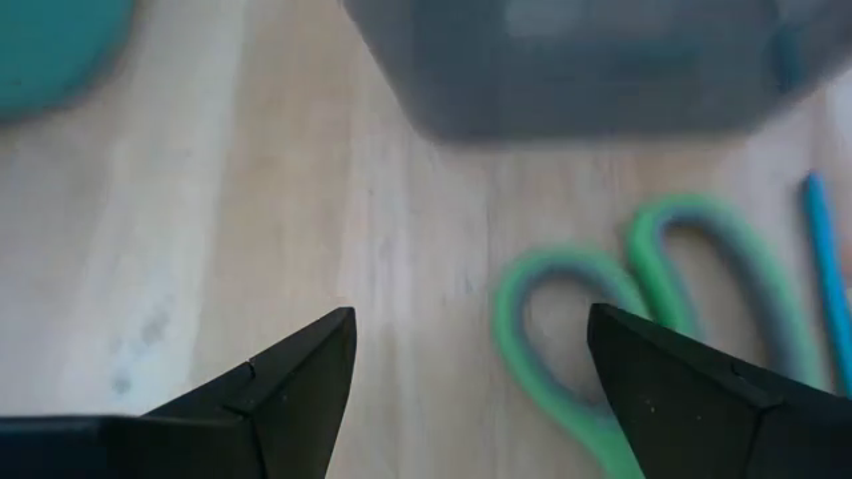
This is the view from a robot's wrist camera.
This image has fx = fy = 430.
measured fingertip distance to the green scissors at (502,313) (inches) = 0.8
